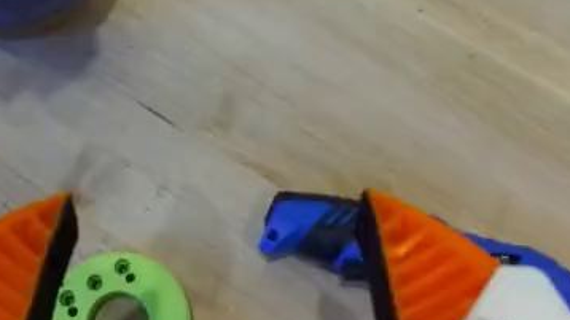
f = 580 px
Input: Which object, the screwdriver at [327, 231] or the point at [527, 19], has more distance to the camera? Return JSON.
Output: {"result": "point at [527, 19]"}
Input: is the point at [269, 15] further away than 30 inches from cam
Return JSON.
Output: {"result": false}
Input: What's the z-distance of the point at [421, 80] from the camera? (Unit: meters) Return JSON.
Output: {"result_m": 0.460}
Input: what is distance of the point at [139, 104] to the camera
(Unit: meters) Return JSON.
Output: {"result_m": 0.414}
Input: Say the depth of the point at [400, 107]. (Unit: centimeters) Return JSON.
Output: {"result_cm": 44.8}
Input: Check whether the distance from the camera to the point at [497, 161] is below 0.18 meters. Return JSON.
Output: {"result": false}
